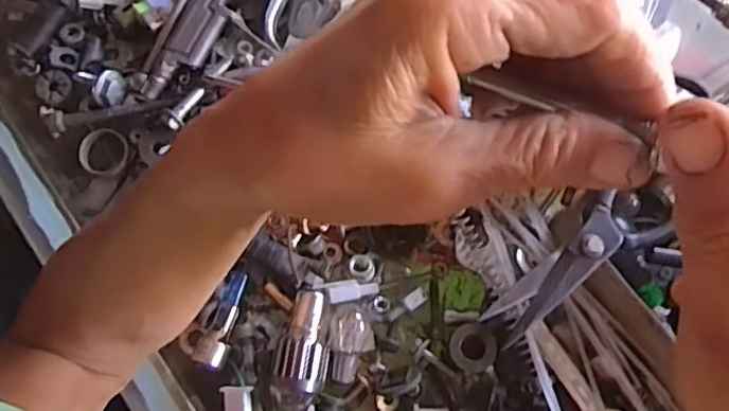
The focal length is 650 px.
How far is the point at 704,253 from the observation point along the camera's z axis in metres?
0.146

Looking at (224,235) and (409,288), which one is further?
(409,288)

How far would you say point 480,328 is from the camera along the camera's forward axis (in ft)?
1.232

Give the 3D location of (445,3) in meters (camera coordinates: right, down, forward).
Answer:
(0.019, -0.047, 0.151)

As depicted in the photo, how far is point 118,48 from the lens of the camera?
1.430 feet

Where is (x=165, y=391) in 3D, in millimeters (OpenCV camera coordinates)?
(-119, 111, 390)

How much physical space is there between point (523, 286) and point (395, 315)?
8.4 cm

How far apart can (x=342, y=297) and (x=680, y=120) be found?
25.9cm

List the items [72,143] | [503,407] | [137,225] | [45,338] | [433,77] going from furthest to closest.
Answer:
1. [72,143]
2. [503,407]
3. [45,338]
4. [137,225]
5. [433,77]

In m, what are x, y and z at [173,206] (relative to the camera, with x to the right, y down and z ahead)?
(-0.063, 0.000, 0.216)

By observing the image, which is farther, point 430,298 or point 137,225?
point 430,298

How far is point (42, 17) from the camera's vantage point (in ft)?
1.405

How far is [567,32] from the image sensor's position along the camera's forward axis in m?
0.157

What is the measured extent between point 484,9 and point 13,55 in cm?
37.9

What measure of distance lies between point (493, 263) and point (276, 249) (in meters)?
0.128

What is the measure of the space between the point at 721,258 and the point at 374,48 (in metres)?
0.092

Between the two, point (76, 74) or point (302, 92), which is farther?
point (76, 74)

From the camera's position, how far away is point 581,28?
0.156 metres

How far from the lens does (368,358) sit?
38.4 cm

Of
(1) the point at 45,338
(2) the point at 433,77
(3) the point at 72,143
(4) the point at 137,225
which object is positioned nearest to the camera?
(2) the point at 433,77

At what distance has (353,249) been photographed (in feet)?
1.319

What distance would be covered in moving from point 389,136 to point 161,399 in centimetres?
28.7

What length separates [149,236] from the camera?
0.782ft
